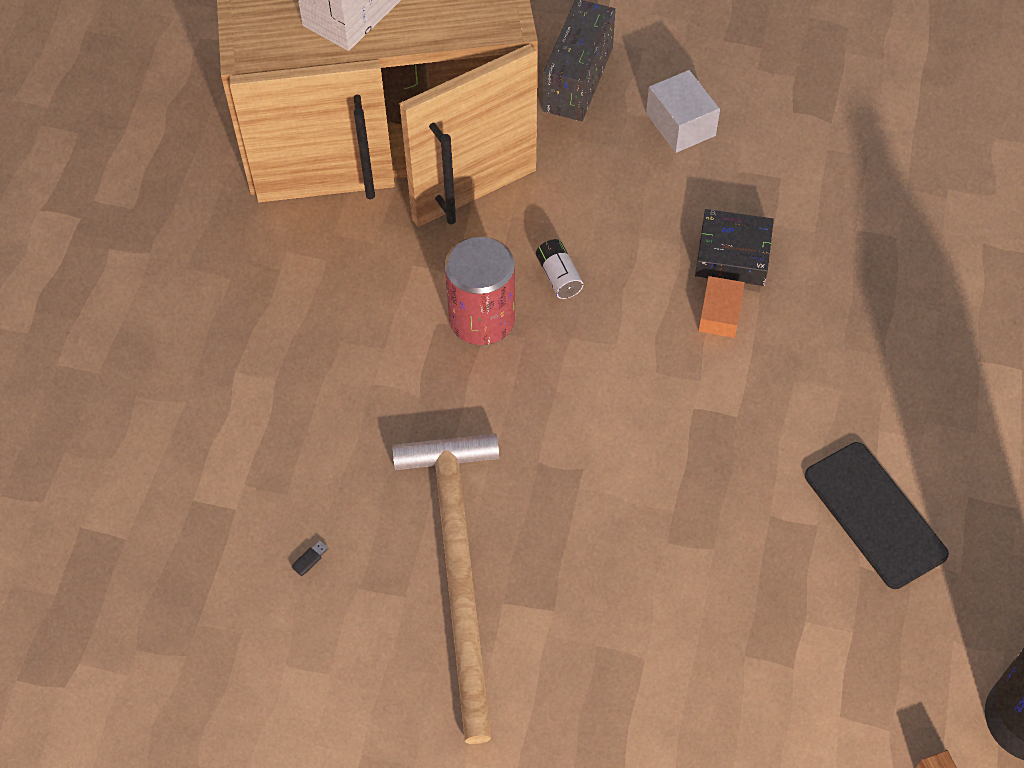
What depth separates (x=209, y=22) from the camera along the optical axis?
193.6 cm

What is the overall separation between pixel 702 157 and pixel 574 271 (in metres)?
0.24

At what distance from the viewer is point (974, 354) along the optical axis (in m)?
1.67

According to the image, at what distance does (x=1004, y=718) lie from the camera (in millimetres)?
1415

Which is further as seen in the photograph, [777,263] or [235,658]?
[777,263]

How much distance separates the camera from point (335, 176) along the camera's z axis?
176.4 cm

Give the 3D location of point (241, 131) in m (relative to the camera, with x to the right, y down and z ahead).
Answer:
(-0.298, -0.278, 1.675)

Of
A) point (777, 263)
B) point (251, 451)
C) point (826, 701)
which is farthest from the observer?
point (777, 263)

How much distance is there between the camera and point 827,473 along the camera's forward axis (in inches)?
62.64

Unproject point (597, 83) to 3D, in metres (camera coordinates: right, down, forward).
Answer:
(0.105, -0.370, 1.873)

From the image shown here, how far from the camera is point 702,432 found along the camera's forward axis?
5.337ft

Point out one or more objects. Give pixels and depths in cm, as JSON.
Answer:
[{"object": "can", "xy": [480, 290], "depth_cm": 159.2}, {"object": "block", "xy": [721, 307], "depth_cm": 167.8}]

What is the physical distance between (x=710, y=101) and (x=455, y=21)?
0.33 metres

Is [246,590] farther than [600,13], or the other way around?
[600,13]

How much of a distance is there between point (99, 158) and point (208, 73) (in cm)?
17.8

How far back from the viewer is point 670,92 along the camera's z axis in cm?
180.5

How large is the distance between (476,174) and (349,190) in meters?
0.16

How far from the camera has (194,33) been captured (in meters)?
1.93
